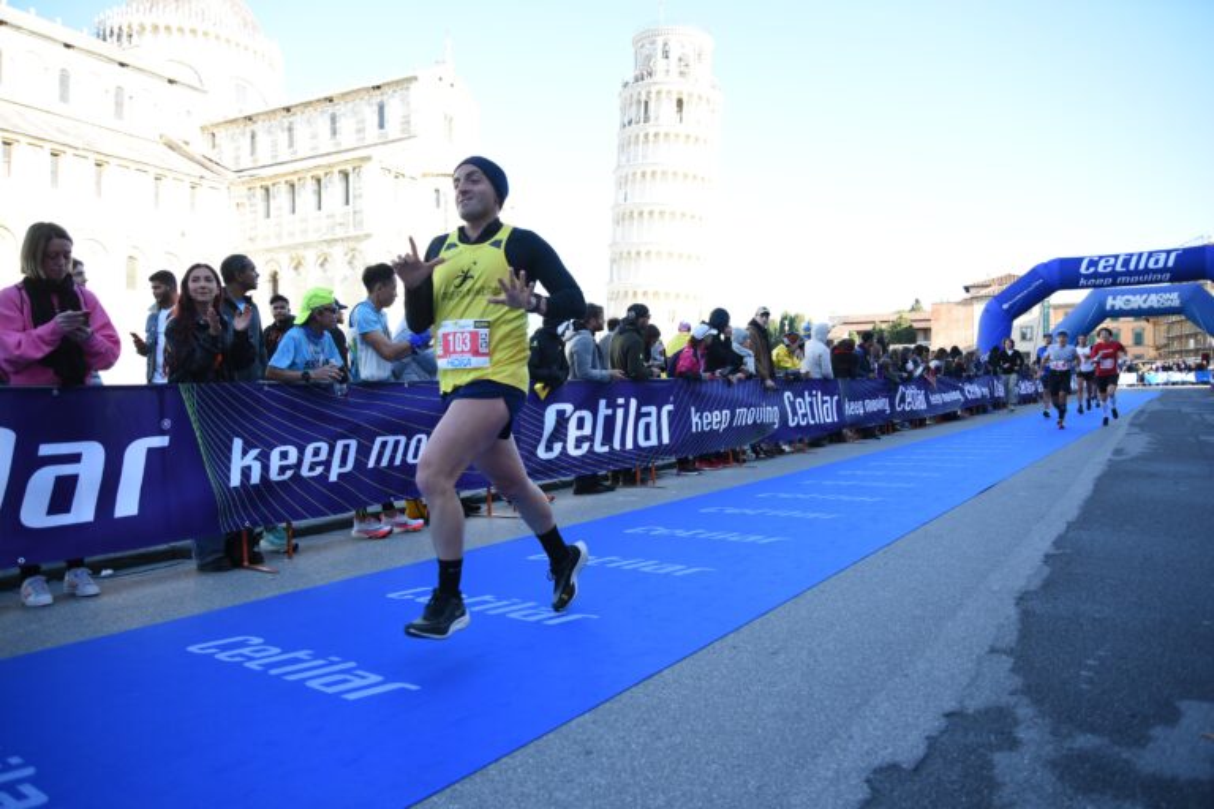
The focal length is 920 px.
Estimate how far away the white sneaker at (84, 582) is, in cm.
577.7
